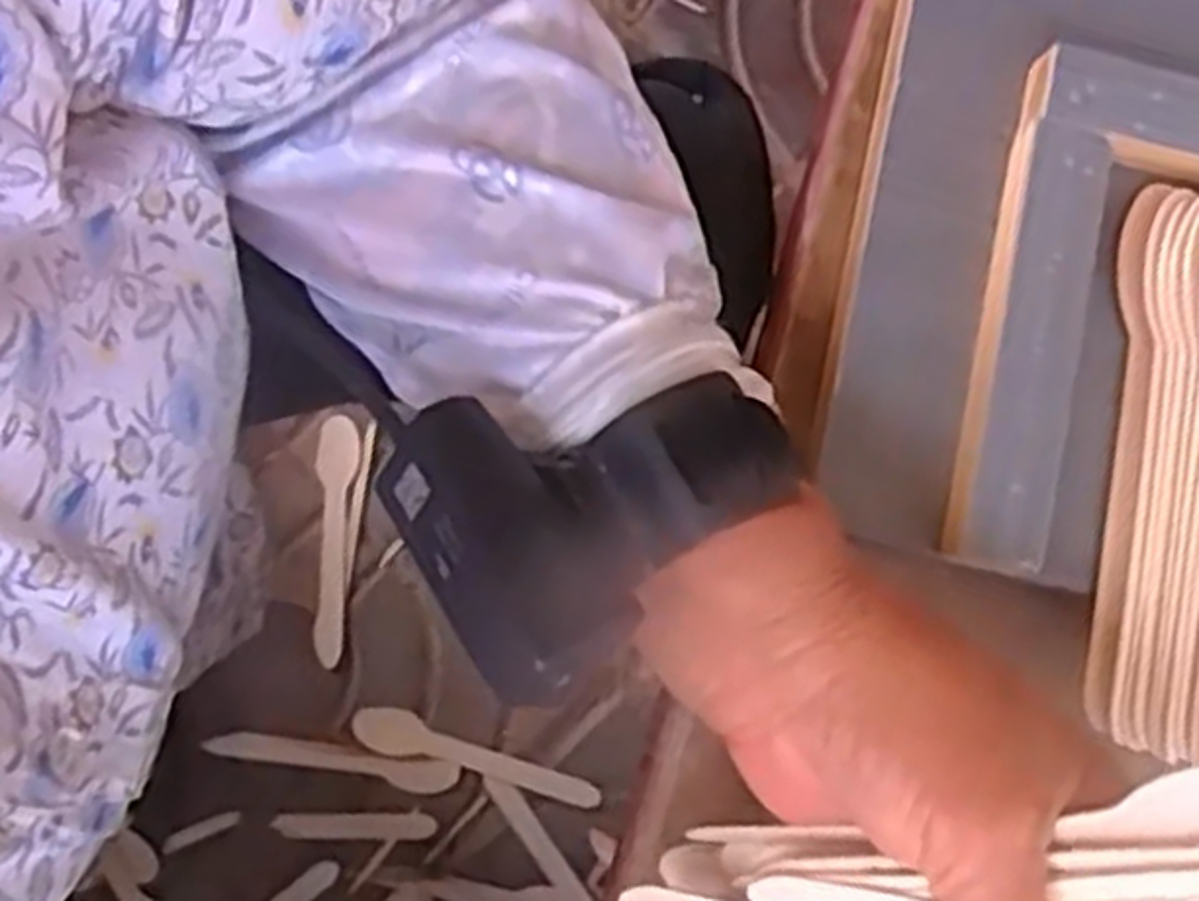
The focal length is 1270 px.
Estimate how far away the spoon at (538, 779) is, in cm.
76.1
